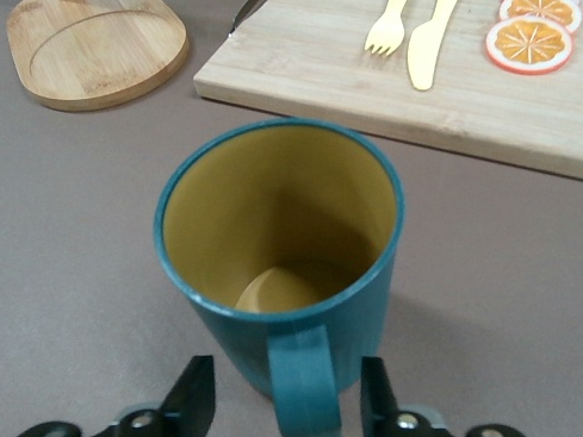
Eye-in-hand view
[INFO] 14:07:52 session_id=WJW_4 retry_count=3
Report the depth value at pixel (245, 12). Roughly 41.7 cm.
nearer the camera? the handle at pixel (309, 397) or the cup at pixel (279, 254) The handle, it seems.
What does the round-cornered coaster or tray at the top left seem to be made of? Light-coloured wood
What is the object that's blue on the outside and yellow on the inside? A mug
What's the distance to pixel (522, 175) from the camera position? I'd estimate 26.9 cm.
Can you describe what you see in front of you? A blue mug with a yellow inside stands on a grey surface between my two black gripper fingers, with a round-cornered wooden piece and a wooden board holding a toy-like fork, knife and orange slices behind it.
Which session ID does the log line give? WJW_4
